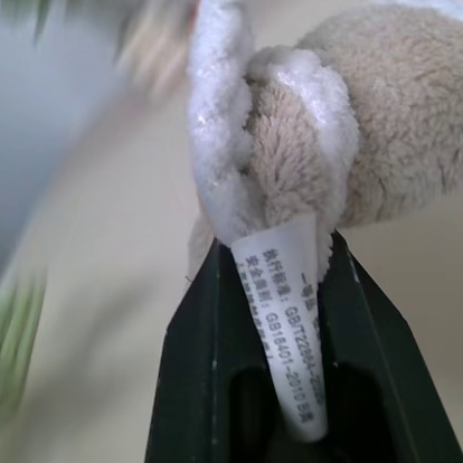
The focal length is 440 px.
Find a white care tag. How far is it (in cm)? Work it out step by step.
Location: (276, 258)
Edges: (272, 228), (283, 413)
Apparent size = √((283 - 272)² + (413 - 228)²) = 185 px
Actual size ≈ 2.5 cm
Depth = focal length × actual size / apparent size = 440 × 2.5 / 185 = 5.9 cm
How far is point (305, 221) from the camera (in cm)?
6.3
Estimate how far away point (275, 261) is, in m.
0.061
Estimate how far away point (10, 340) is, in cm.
48.6
